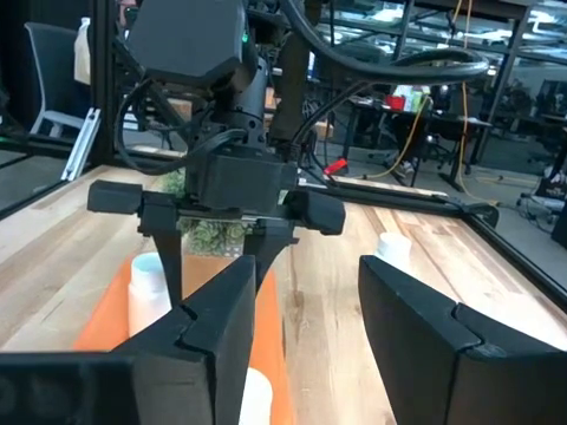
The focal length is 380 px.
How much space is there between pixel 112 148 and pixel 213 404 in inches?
30.53

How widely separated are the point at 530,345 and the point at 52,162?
33.86 inches

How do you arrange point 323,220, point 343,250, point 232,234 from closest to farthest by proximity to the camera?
point 323,220 → point 232,234 → point 343,250

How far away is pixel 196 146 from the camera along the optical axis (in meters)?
0.251

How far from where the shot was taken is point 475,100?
436.9 centimetres

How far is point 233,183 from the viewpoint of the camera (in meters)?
0.225

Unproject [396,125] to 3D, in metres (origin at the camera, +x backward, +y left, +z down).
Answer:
(-4.042, -1.180, -0.910)

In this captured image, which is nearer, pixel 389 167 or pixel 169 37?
pixel 169 37

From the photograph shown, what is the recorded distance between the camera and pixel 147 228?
0.256 meters

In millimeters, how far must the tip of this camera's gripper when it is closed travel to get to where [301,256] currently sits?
417

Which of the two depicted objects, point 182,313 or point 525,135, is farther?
point 525,135

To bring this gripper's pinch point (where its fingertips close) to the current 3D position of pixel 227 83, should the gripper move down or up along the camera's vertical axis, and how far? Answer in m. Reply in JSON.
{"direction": "up", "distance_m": 0.097}

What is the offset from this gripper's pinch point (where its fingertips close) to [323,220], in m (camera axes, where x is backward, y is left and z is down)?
(-0.181, -0.021, -0.012)

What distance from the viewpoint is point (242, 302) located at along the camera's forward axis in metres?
0.080

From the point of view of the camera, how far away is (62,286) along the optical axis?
1.244ft

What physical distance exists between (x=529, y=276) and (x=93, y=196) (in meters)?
0.587

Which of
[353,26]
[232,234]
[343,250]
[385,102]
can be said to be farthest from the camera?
[353,26]

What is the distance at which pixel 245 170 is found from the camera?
22.3 centimetres

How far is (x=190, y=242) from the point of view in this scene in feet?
1.296

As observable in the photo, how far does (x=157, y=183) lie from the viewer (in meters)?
0.698

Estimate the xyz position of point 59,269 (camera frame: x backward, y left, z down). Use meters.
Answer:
(-0.406, 0.239, 0.061)

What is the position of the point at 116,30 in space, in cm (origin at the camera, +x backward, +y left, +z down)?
(-67.0, 29.5, -32.2)

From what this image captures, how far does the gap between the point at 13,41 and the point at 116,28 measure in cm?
259.0

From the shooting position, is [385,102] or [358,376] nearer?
[358,376]

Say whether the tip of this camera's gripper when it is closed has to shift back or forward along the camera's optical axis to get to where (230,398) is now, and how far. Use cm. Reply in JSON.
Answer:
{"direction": "back", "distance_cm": 3.5}

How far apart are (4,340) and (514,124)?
5.095 meters

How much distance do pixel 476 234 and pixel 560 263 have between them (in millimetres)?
2797
